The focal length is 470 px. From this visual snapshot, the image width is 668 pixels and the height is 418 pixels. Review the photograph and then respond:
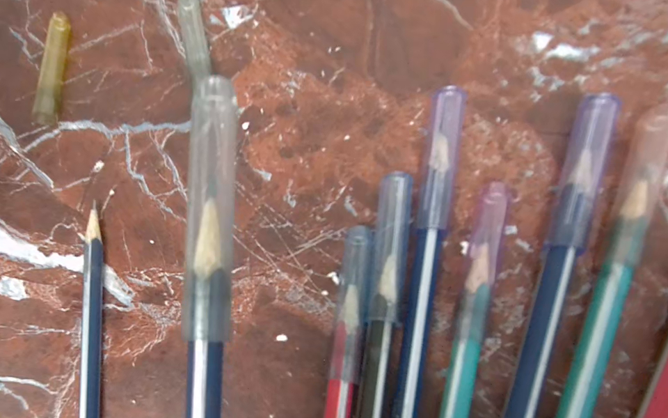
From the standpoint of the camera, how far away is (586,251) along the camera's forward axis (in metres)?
0.17

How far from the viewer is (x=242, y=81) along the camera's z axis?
0.19m

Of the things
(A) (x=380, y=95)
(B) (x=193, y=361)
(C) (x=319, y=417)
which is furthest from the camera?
(A) (x=380, y=95)

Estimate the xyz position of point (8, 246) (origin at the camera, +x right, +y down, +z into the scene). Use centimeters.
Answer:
(-13.0, 1.2, 16.3)

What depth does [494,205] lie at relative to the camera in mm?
167

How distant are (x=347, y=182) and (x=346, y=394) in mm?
68

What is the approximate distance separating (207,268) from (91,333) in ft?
0.30

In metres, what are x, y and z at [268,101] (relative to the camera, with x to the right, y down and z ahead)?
(-0.026, -0.037, 0.186)

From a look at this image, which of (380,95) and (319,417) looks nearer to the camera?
(319,417)

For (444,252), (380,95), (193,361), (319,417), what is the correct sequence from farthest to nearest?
(380,95) → (444,252) → (319,417) → (193,361)

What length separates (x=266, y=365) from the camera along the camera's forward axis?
0.15 meters

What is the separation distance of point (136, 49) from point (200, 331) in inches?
5.98

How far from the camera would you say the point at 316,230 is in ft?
0.55

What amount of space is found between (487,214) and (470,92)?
4.4cm

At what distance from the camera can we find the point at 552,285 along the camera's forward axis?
6.13 inches

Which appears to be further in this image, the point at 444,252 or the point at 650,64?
the point at 650,64

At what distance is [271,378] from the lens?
14.9 cm

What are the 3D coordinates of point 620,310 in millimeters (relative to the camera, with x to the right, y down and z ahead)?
(75, 28, 155)

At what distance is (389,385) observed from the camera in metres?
0.15

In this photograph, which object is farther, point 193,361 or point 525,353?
point 525,353

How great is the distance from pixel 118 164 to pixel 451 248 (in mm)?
124

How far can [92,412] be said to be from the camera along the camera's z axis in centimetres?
13.8

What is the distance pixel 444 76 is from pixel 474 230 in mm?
55
